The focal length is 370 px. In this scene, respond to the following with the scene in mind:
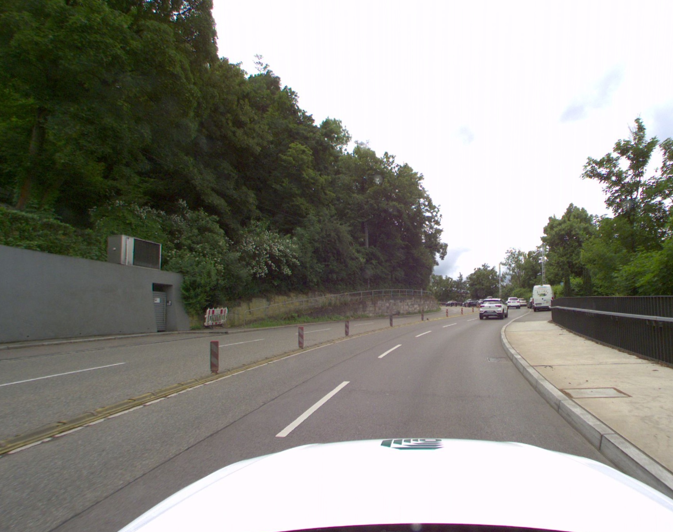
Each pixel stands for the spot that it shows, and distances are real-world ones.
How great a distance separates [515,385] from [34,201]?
2331 cm

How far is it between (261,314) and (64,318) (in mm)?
11182

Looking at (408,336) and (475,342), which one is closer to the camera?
(475,342)

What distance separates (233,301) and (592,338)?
1913 cm

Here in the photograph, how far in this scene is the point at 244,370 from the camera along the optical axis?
8575 millimetres

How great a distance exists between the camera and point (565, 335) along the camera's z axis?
37.1ft

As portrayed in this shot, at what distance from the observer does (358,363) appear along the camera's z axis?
9.04 m

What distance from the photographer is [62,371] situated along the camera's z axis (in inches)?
354

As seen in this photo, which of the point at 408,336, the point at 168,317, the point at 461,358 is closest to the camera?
the point at 461,358

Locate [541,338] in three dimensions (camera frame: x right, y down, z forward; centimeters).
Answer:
(684, 234, 1119)

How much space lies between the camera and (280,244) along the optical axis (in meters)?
26.4

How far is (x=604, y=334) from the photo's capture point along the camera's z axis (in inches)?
354

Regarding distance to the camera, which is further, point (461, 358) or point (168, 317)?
point (168, 317)

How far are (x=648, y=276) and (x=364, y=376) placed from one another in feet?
23.2

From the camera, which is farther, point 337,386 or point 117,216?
point 117,216

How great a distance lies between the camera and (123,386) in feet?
24.5

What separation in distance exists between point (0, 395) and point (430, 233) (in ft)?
148

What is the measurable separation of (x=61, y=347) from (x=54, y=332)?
6.13 feet

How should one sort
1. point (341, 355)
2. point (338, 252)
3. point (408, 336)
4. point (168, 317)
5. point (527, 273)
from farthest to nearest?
1. point (527, 273)
2. point (338, 252)
3. point (168, 317)
4. point (408, 336)
5. point (341, 355)

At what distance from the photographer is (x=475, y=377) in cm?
678

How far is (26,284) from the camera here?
1438 cm

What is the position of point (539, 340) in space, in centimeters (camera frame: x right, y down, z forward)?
(644, 230, 1061)

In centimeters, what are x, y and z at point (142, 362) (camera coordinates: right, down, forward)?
(-462, 239, 1005)
